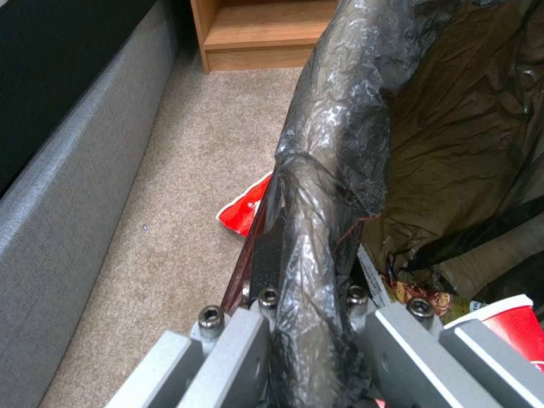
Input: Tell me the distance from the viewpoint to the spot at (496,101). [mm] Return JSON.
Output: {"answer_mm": 226}
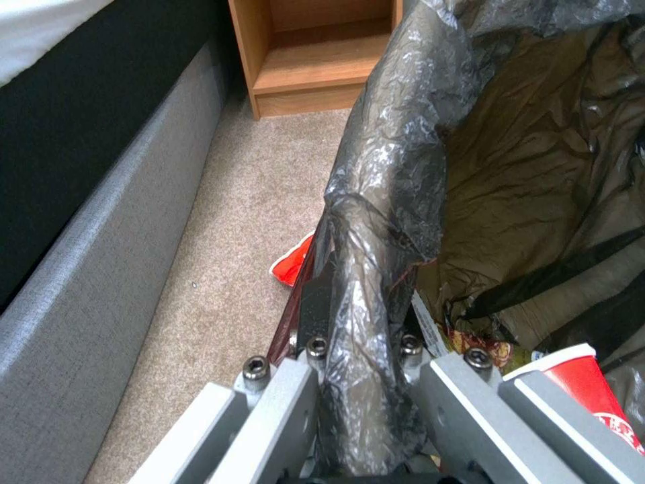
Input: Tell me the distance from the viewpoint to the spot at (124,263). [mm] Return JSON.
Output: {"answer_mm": 509}
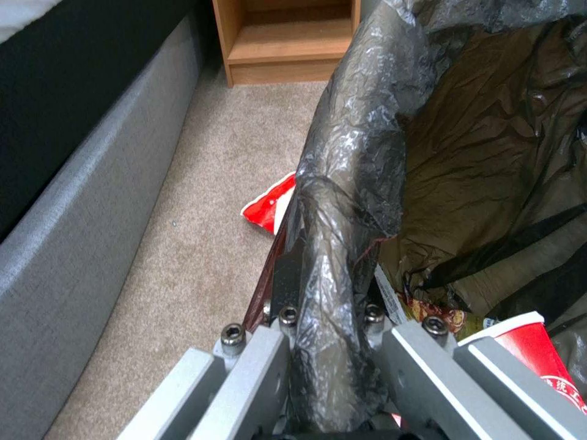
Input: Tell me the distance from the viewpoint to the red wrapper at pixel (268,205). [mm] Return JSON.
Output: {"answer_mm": 643}
